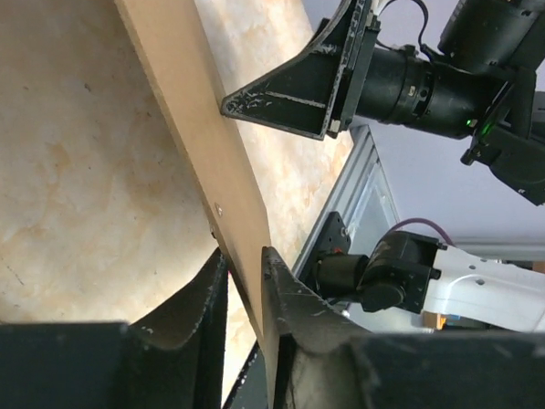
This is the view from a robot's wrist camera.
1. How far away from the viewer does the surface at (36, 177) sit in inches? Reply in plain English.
About 9.7 in from the camera.
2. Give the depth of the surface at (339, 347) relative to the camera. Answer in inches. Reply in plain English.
The camera is 1.6 in from the surface at (339, 347).
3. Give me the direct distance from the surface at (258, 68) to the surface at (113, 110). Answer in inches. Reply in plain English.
That's roughly 8.4 in.
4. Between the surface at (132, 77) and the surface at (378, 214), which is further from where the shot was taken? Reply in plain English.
The surface at (378, 214) is more distant.
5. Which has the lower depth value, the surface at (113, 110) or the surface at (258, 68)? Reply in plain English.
Going with the surface at (113, 110).
